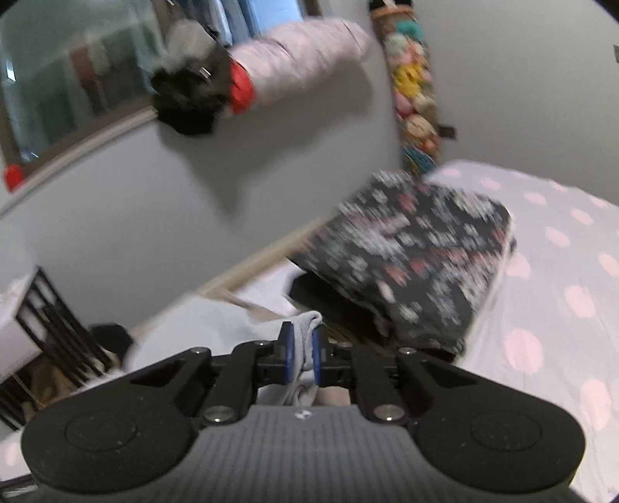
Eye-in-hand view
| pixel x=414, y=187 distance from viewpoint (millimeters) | 393 |
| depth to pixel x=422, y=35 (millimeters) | 1219 |
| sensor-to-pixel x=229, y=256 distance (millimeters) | 1395 |
